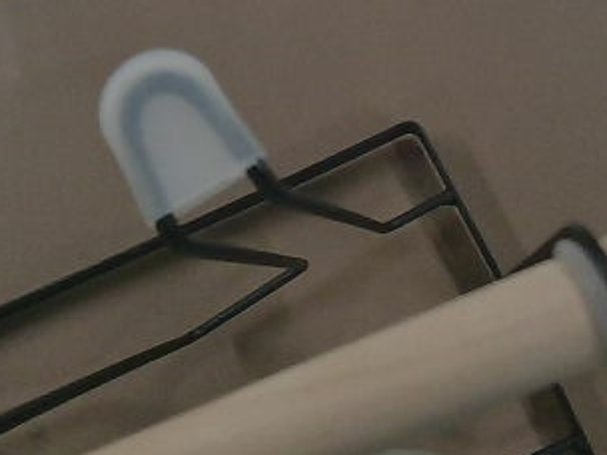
Between the point at x=528, y=2 and the point at x=124, y=116, the one closer to the camera is the point at x=124, y=116.
Between the point at x=242, y=330 and the point at x=116, y=450, the one closer to the camera is the point at x=116, y=450.
Between the point at x=568, y=318 and the point at x=98, y=330, the one closer to the camera is the point at x=568, y=318.
From the look of it, the point at x=118, y=206 is 31 centimeters from the camera.
Measured in 3D, the distance from the point at x=98, y=330 to the point at x=118, y=206 is 4 centimeters.
From the point at x=124, y=116 to the point at x=116, y=450 it is 5 centimeters.
